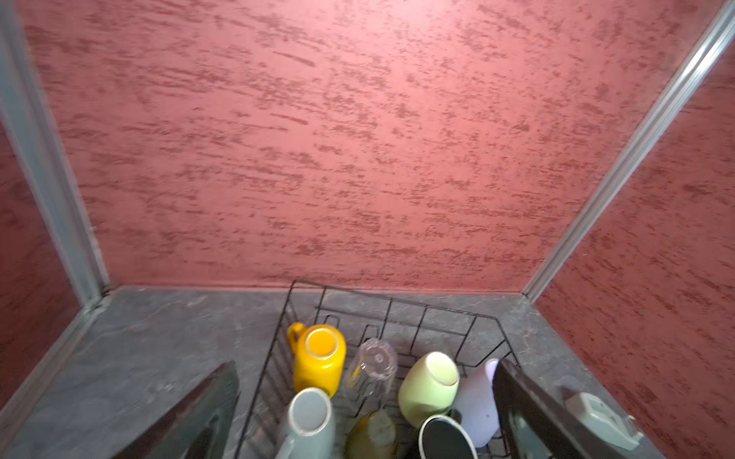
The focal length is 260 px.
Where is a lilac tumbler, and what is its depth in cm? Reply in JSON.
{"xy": [476, 407], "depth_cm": 41.7}
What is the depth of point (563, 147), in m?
0.62
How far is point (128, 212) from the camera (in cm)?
48.7
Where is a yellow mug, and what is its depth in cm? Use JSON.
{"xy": [317, 343], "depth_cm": 41.1}
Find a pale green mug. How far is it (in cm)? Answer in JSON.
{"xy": [427, 391], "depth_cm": 40.8}
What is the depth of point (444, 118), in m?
0.51
